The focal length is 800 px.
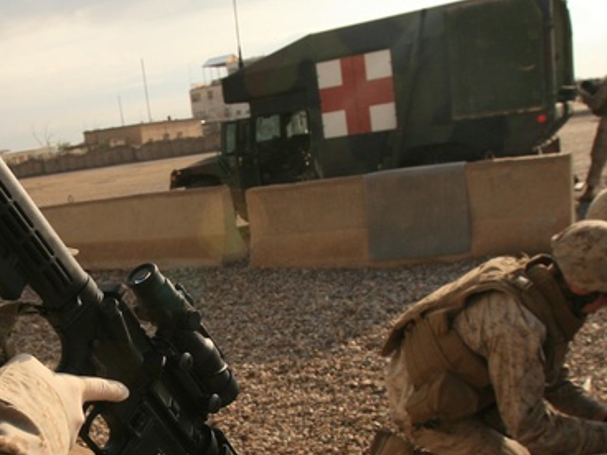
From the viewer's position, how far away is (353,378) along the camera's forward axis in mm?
5757

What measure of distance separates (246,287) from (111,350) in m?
6.74

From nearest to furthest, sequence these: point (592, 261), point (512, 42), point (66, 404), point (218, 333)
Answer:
1. point (66, 404)
2. point (592, 261)
3. point (218, 333)
4. point (512, 42)

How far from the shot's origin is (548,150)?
1421 centimetres

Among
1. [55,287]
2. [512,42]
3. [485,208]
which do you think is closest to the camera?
[55,287]

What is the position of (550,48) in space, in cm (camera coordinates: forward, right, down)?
(1160, 307, -223)

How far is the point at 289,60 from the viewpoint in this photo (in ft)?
41.5

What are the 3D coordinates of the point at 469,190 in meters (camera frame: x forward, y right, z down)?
(8.58, 1.59, -0.32)

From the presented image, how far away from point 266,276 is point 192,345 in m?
7.00

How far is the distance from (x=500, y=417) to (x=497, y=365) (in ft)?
1.79

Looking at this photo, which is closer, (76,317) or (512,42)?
(76,317)

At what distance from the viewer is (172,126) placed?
44.7 m

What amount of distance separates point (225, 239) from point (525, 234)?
3.25m

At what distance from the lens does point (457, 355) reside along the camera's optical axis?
3.89 metres

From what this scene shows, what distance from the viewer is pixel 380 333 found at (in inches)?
261

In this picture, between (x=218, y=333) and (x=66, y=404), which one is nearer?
(x=66, y=404)

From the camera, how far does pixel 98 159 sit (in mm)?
32382

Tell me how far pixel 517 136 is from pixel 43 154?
29052 millimetres

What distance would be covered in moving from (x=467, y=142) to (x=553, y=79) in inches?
49.8

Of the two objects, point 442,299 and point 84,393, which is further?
point 442,299

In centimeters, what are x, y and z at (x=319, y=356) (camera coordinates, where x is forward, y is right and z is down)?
(625, 10, 102)

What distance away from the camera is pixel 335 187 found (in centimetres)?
897

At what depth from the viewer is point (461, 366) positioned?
154 inches
